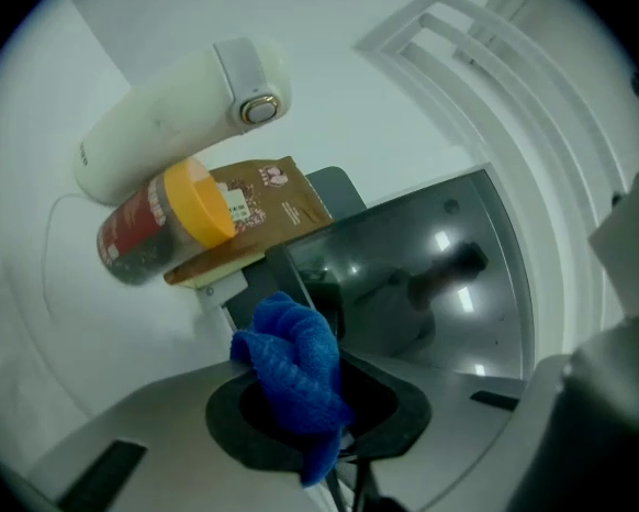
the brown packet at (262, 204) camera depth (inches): 7.2
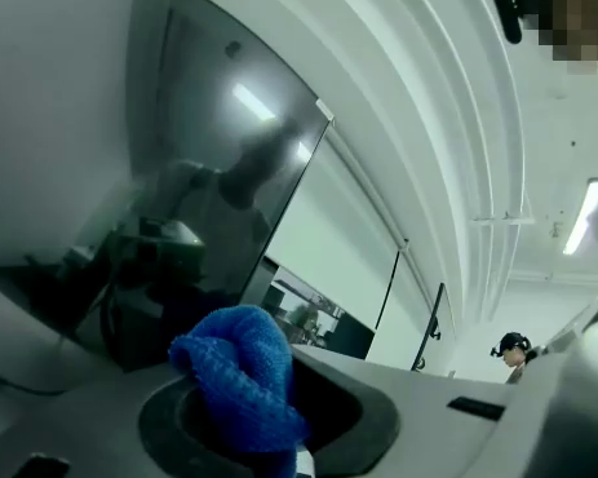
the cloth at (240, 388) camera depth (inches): 2.2
